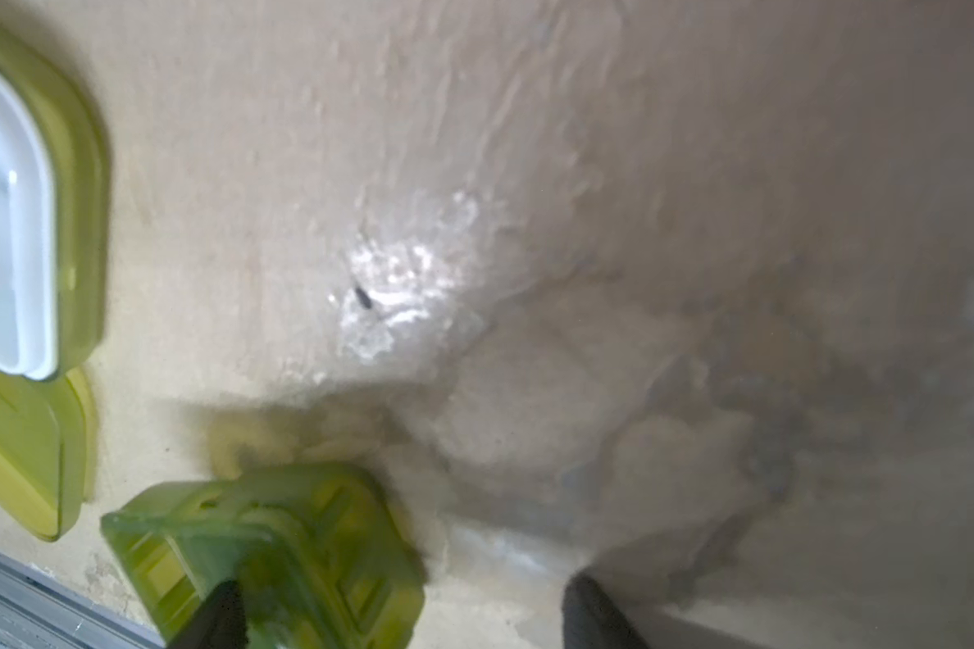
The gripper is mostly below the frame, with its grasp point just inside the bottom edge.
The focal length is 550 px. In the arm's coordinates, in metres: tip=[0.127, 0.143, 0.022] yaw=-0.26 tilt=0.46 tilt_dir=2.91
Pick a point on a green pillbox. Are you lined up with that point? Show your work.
Green pillbox: pixel (302, 578)
Spot straight below the gripper: (445, 550)
Gap right in the image ~ -0.017 m
Gap up in the image ~ 0.008 m, after correcting for the viewing angle (in raw pixels, the point is below the landing spot)
Image right, in the arm's axes = (cos(yaw), sin(yaw)) = (cos(-0.26), sin(-0.26)) = (0.966, -0.257)
Image up, in the arm's axes = (-sin(yaw), cos(yaw)) = (0.257, 0.966)
Move = gap right * image right + gap up * image up = -0.017 * (0.966, -0.257) + 0.008 * (0.257, 0.966) = (-0.014, 0.012) m
New position = tip + move = (0.127, 0.143) + (-0.014, 0.012) = (0.113, 0.155) m
Length of the move = sqrt((-0.014)**2 + 0.012**2) = 0.018 m
Lined up (within 0.02 m)? 0.018 < 0.02, so yes
